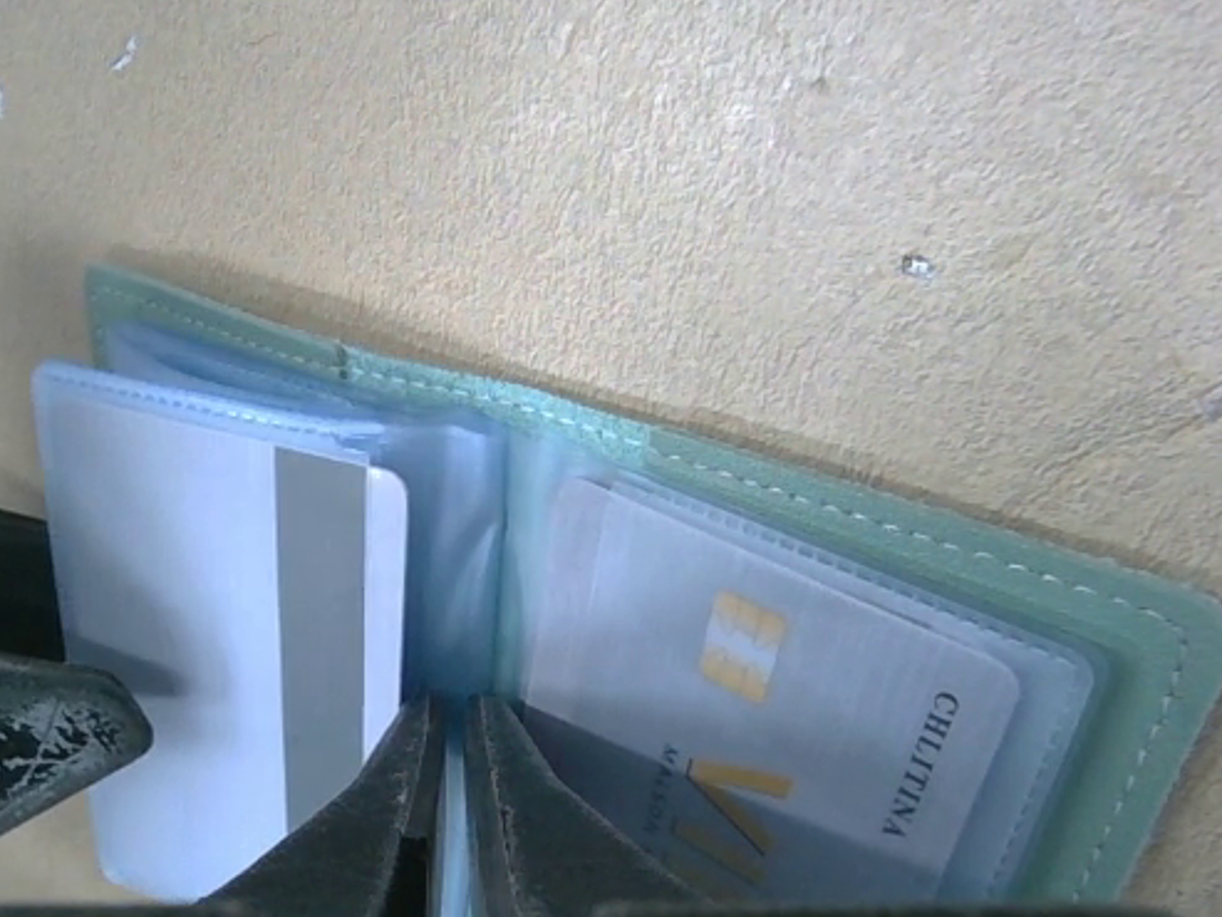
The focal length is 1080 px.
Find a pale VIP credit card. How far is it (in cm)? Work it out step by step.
Position in the image: (772, 722)
Endpoints: (534, 634), (962, 824)
Apparent span = √((962 - 534)² + (824 - 634)²) = 468 px
Real span ≈ 5.3 cm
Distance from the camera = focal length × real span / apparent span = 1080 × 5.3 / 468 = 12.2 cm
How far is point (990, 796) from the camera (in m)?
0.108
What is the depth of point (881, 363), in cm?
10.5
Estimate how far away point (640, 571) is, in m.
0.124
